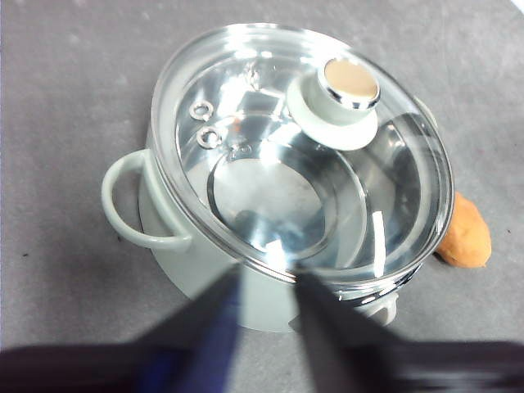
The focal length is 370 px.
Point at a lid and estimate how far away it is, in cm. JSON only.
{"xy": [303, 156], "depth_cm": 40.5}
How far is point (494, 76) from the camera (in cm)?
69.2
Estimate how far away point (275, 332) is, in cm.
31.2
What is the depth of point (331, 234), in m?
0.378
